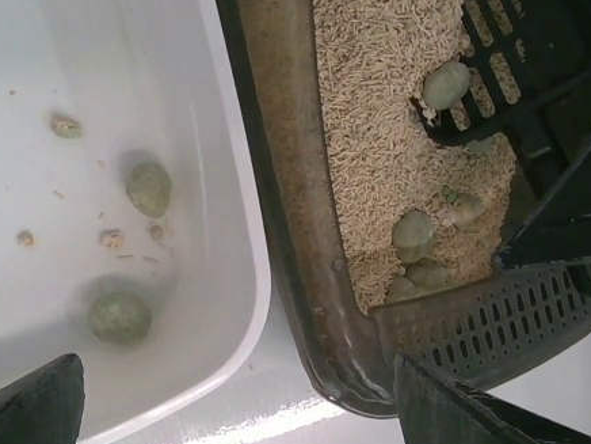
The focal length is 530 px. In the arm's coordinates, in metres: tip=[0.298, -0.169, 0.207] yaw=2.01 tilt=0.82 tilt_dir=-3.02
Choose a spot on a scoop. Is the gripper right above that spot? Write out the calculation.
Scoop: at (533, 57)
Where the gripper would land: (148, 304)
Error right in the image ≈ 0.250 m
Error up in the image ≈ 0.156 m
Image right, in the arm's axes = (cos(yaw), sin(yaw)) = (cos(2.01), sin(2.01)) = (-0.425, 0.905)
Image up, in the arm's axes = (-sin(yaw), cos(yaw)) = (-0.905, -0.425)
Move = error right · image right + error up · image up = 0.250 · (-0.425, 0.905) + 0.156 · (-0.905, -0.425) = (-0.247, 0.160) m
Goal = tip + move = (0.298, -0.169) + (-0.247, 0.160) = (0.051, -0.009) m
Length of the move = √((-0.247)² + 0.160²) = 0.294 m
Lined up (within 0.02 m)? 0.294 ≥ 0.02, so no
